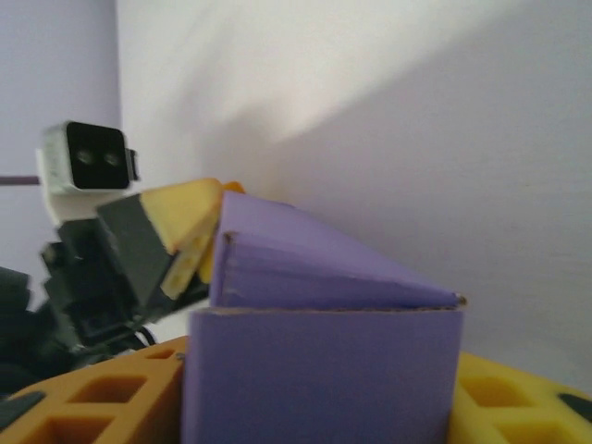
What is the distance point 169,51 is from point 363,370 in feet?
1.34

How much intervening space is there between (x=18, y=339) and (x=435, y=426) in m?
0.27

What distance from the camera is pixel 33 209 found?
575 millimetres

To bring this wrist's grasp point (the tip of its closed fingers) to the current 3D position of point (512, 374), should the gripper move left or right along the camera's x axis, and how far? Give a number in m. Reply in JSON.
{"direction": "right", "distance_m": 0.042}

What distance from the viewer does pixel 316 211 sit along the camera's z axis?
0.19 m

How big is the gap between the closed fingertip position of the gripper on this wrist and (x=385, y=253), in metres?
0.07

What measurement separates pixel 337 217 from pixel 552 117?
95 mm

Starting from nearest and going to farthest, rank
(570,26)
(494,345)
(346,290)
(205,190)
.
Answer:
(346,290) → (570,26) → (494,345) → (205,190)

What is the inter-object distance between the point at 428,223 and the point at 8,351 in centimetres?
26.1

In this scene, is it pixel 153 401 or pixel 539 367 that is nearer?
pixel 153 401

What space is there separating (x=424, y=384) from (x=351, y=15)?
156 millimetres

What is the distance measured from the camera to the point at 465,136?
120 mm

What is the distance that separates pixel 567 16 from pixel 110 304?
0.23 metres

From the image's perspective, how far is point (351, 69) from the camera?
0.16 meters

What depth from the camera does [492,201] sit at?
114mm

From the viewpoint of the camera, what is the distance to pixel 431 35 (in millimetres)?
129

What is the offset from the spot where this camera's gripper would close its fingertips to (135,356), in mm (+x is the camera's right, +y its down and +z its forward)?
(-37, -6, -14)

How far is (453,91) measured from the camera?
4.84 inches

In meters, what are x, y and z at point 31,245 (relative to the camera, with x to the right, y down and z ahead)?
(-0.427, 0.039, 0.573)

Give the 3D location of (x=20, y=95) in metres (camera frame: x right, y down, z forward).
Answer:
(-0.444, -0.202, 0.573)

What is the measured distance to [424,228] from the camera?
0.14m

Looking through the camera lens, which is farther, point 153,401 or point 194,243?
point 194,243

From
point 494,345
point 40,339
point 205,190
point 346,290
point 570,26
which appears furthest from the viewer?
point 40,339

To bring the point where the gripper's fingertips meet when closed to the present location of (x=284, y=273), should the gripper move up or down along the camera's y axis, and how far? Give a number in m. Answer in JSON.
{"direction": "up", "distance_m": 0.027}

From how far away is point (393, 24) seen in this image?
0.466ft

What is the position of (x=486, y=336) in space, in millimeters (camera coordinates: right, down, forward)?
(62, 38, 118)

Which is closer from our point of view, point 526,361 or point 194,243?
point 526,361
